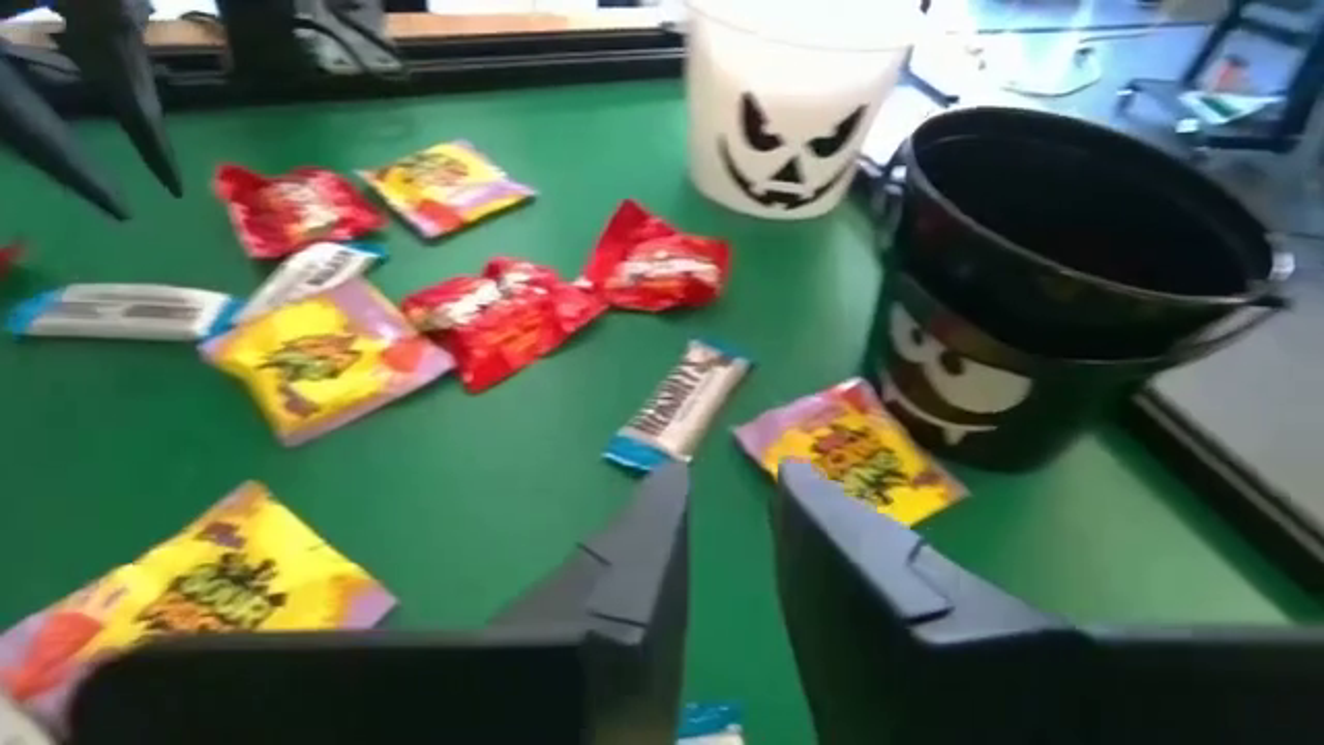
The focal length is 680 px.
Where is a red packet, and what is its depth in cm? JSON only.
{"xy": [654, 270], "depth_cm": 37.0}
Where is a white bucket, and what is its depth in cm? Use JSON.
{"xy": [793, 61], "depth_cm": 36.2}
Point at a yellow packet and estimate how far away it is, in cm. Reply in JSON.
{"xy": [834, 431], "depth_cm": 30.2}
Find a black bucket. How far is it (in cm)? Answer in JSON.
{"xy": [1068, 236], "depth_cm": 33.7}
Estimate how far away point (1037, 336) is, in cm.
24.5
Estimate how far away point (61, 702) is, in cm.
19.4
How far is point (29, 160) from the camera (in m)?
0.28
